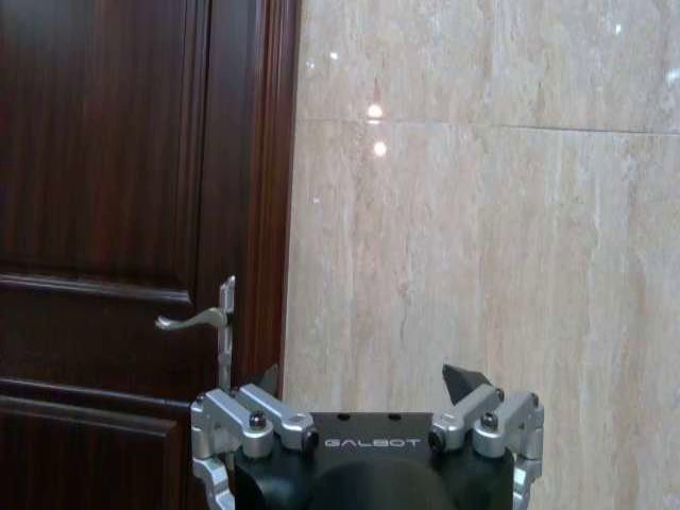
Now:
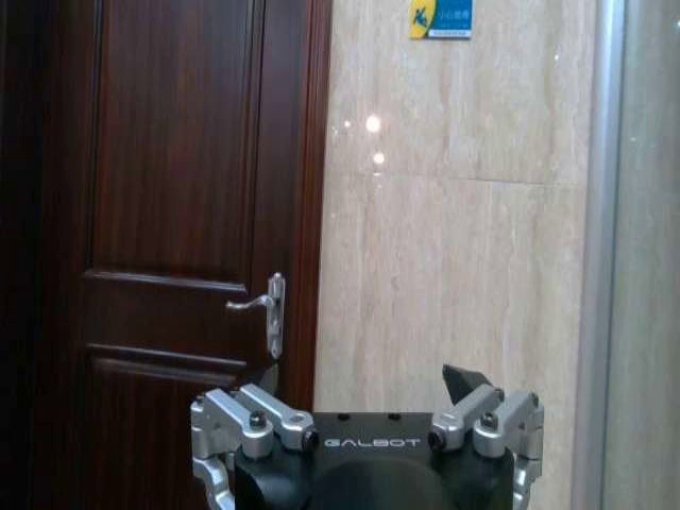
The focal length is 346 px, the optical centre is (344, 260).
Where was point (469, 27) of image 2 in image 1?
out of view
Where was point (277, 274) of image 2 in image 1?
[232, 278]
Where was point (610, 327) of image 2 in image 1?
out of view
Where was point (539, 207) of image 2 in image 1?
[640, 170]
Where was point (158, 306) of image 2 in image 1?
[71, 322]
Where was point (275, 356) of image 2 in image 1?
hidden
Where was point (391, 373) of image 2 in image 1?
hidden
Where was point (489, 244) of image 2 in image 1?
[557, 231]
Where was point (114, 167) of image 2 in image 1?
[8, 127]
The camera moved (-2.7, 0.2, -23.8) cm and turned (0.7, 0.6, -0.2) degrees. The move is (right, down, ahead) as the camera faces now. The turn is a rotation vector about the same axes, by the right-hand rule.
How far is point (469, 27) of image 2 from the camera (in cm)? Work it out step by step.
Same point in image 1: out of view, so can't triangulate
Depth: about 64.9 cm
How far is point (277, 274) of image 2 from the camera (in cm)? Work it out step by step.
Same point in image 1: (232, 278)
Lens distortion: small
Without the rotation = (232, 278) rotated by (-0.7, -0.6, 0.2) degrees = (228, 282)
Disparity in x = 228 - 277 = -49 px
Pixels from centre = 228 - 344 = -116 px
Depth = (focal length * move right - pixels from centre * move ahead) / disparity = (346 * (-2.7) - (-116) * (-23.8)) / (-49) = (-934.2 - 2760.8) / (-49) = -3695 / (-49) = 75.4 cm
